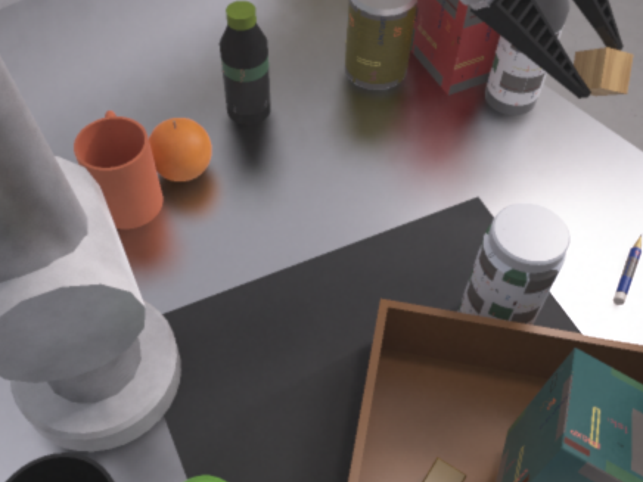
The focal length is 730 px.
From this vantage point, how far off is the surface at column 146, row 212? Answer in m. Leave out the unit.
0.734

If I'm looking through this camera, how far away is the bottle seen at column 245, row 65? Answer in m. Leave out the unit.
0.763

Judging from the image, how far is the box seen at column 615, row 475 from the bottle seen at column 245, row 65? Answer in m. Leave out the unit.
0.525

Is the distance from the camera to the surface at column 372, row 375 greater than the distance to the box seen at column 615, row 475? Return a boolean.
True

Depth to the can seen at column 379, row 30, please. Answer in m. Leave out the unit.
0.796

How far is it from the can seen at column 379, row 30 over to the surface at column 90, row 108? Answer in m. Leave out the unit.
0.340

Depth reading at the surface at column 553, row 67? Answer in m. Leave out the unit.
0.585

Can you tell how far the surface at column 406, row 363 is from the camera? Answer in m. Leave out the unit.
0.654

